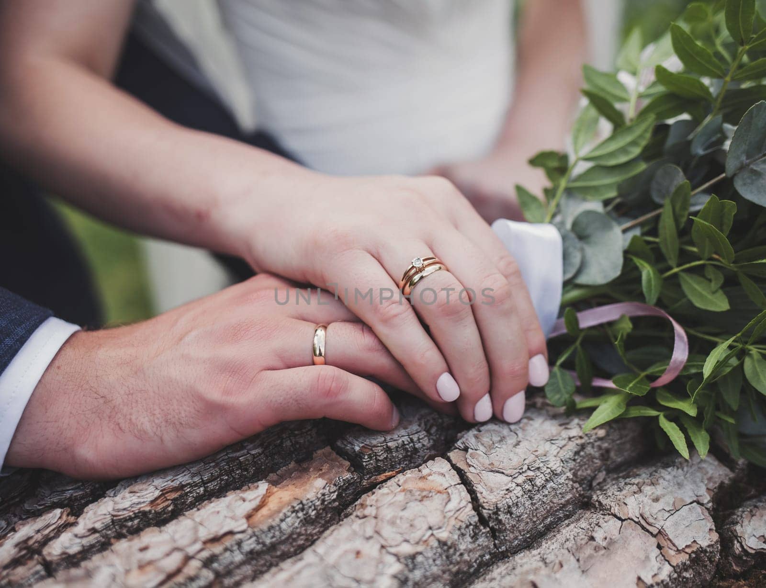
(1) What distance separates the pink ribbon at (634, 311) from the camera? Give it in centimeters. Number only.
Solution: 30.9
